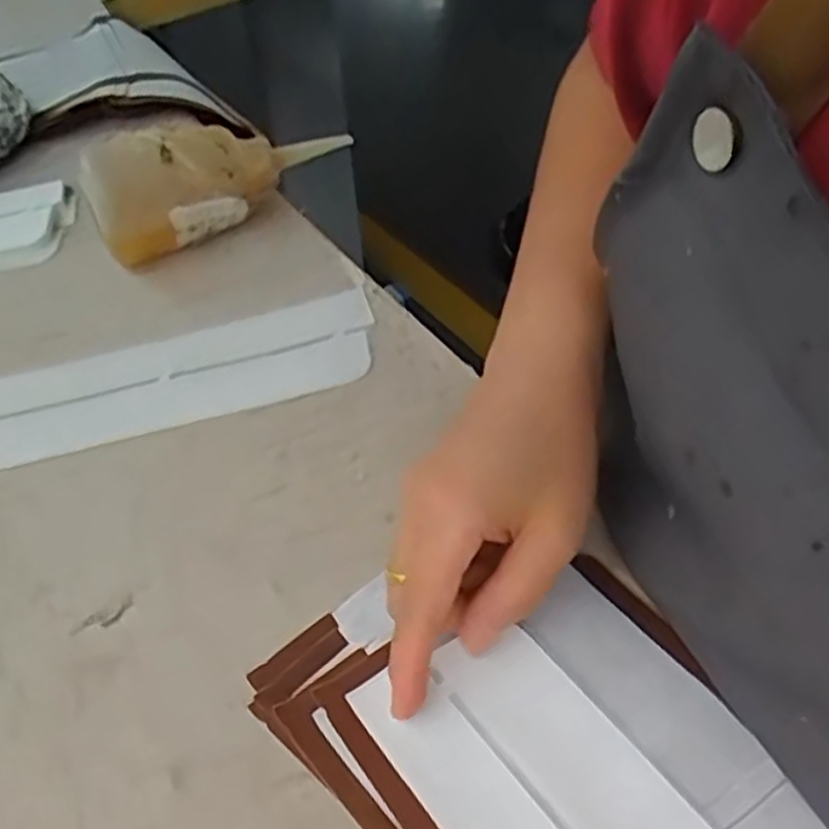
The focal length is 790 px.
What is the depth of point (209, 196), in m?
0.457
